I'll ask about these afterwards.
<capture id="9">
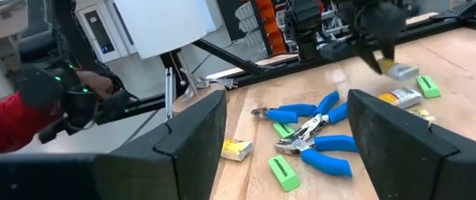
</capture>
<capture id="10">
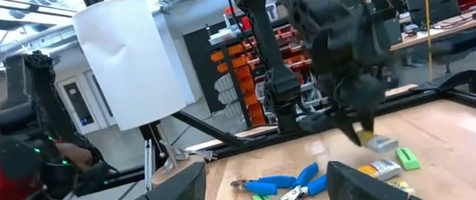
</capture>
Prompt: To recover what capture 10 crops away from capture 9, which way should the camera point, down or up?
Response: Down

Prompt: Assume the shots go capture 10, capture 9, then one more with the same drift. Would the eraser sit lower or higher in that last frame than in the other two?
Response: Higher

